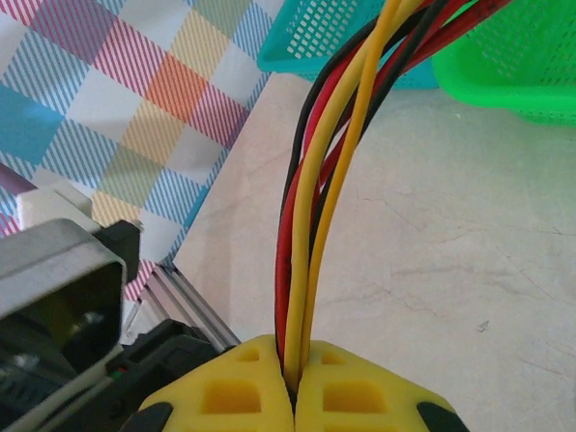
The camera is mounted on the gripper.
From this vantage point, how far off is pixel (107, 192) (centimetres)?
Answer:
roughly 64.6 centimetres
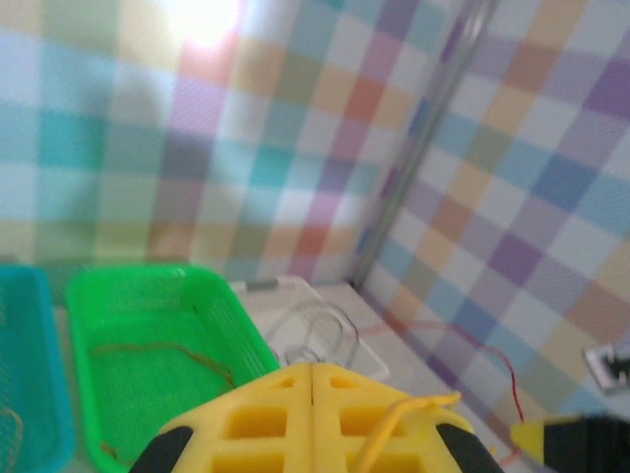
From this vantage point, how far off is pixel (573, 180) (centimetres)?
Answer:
roughly 71.6 centimetres
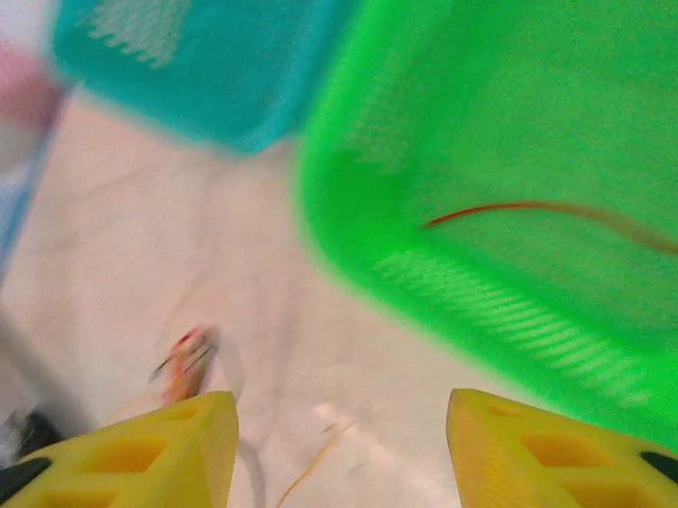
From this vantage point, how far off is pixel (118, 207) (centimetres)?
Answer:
roughly 44.9 centimetres
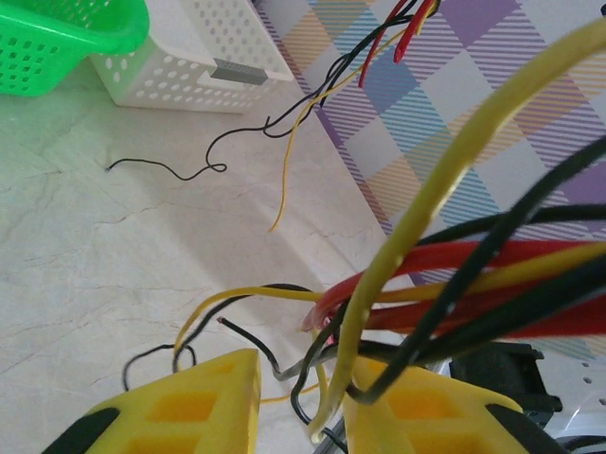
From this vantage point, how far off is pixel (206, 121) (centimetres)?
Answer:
roughly 42.6 centimetres
